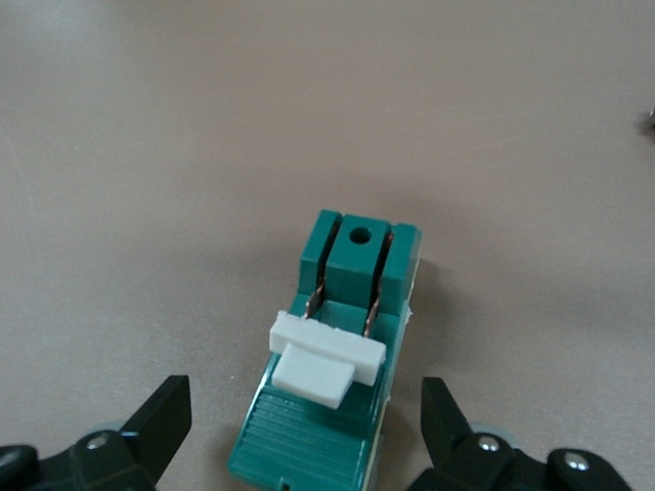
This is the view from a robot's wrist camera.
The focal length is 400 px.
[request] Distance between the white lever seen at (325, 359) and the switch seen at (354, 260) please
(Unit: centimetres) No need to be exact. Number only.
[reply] 4
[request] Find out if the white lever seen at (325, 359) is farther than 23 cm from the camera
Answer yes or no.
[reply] No.
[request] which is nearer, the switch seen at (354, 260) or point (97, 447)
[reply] point (97, 447)
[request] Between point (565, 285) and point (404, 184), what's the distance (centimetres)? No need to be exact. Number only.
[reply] 10
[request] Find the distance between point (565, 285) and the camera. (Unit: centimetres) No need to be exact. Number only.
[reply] 19
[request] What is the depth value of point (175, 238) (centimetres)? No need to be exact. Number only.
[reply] 23
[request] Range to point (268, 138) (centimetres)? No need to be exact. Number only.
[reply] 28
